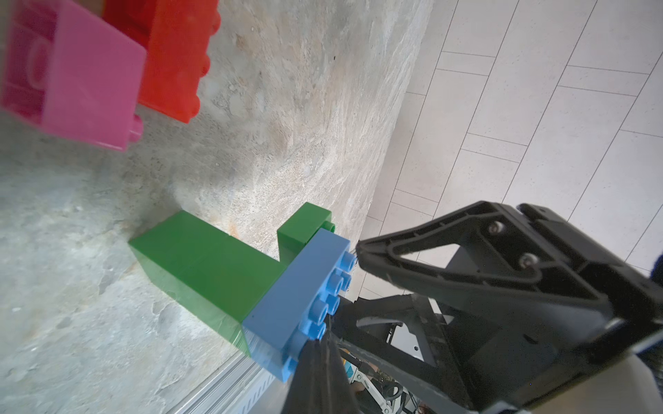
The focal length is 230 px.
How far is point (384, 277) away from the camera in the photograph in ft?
0.365

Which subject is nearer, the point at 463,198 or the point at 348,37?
the point at 348,37

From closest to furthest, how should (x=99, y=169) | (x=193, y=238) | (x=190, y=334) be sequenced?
(x=99, y=169)
(x=193, y=238)
(x=190, y=334)

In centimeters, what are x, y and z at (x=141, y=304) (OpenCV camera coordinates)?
(-9.8, 4.4, 12.6)

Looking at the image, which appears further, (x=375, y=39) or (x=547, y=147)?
(x=547, y=147)

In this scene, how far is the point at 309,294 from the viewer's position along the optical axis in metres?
0.102

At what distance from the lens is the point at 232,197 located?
0.517 ft

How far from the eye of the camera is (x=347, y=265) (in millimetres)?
125

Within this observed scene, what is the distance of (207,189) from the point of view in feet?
0.451

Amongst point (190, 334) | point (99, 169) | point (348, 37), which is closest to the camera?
point (99, 169)

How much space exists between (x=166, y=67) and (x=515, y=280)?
0.149 meters

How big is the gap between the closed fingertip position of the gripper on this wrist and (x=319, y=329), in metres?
0.008

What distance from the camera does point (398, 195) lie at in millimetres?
661

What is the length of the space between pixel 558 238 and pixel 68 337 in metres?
0.217

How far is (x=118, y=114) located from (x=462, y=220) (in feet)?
0.464

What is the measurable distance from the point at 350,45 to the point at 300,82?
3.51 inches

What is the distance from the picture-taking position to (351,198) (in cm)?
41.2

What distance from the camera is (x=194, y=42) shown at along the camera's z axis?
80 mm

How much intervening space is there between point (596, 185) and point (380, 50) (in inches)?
22.28

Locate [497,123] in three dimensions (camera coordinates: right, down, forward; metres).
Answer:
(0.411, -0.207, 0.540)

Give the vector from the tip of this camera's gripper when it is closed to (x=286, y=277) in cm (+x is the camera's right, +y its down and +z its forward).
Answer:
(-1.7, -2.4, 1.2)

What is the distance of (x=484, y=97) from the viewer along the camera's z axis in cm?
53.9

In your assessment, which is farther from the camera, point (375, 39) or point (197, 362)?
point (375, 39)

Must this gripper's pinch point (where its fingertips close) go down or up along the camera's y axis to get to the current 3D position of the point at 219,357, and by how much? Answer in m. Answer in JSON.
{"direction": "down", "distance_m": 0.070}

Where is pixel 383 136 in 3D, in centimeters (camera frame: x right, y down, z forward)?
(12.3, -15.4, 46.6)

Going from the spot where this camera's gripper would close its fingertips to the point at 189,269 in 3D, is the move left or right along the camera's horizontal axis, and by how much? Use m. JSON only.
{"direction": "left", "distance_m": 0.060}

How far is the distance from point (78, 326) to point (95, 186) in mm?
61
